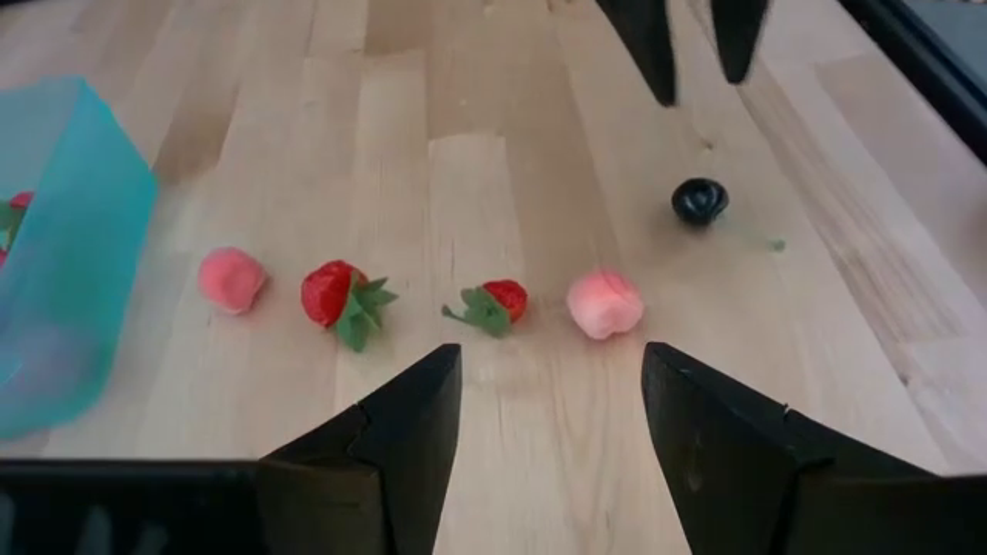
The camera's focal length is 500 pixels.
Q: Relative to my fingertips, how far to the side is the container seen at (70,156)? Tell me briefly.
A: 23 cm left.
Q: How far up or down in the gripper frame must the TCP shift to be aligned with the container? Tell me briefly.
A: Offset is 3 cm up.
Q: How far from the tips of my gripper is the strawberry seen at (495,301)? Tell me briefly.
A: 11 cm away.
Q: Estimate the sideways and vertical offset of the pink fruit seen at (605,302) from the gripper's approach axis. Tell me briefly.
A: It's 3 cm right and 2 cm down.
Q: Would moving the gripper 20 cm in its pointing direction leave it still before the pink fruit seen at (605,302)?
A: No
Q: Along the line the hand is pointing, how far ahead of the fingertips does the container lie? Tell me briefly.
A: Still 16 cm.
